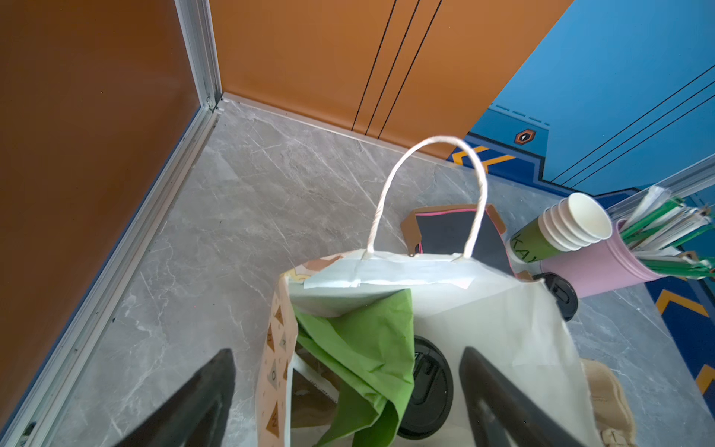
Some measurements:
distance from camera to the dark box at (x=453, y=232)?
19.3 inches
Could you estimate how far the spot at pixel (x=531, y=223) is from the camera?
20.7 inches
How far is the round black lid at (x=431, y=390) from me, looking through this camera?
10.0 inches
Camera-to-spot at pixel (x=619, y=171) range?
26.8 inches
